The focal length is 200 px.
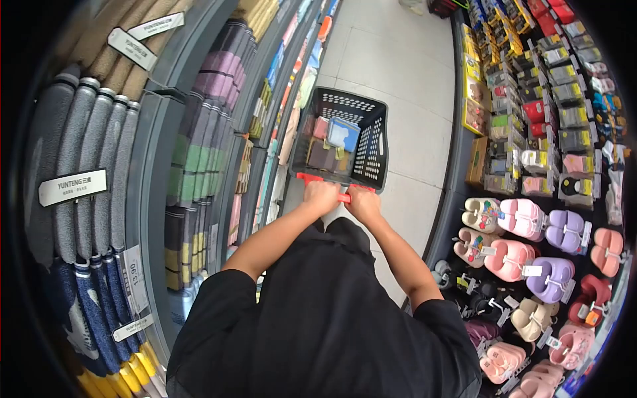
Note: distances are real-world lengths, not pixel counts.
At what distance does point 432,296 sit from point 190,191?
53.1 cm

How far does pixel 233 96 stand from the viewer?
1.278 feet

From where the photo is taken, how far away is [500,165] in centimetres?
114.6

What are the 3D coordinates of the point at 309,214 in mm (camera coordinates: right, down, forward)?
(-42, 27, 508)

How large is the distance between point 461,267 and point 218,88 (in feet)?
5.858

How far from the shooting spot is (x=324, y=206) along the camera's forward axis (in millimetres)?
528

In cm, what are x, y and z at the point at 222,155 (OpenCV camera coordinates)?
(-22.6, -10.5, 39.2)

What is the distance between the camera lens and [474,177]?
1.379 metres

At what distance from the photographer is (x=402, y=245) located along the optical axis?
0.461 metres

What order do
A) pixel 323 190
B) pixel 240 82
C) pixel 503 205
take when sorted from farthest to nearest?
1. pixel 503 205
2. pixel 323 190
3. pixel 240 82

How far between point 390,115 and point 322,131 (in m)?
0.660

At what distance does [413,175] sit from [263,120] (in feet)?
4.306

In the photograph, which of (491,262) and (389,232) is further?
(491,262)

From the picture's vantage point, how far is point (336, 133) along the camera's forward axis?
4.032ft

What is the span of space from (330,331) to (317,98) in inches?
41.68

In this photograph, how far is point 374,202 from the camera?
535mm

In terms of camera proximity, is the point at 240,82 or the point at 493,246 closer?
the point at 240,82

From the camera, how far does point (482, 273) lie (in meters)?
1.133

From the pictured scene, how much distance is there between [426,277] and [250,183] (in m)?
0.631

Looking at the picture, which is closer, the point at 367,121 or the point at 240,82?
the point at 240,82

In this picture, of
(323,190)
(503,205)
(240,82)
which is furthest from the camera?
(503,205)

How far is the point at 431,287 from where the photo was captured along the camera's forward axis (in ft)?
1.280

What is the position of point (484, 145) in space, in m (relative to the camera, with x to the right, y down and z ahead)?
(1.345, -0.495, 1.304)
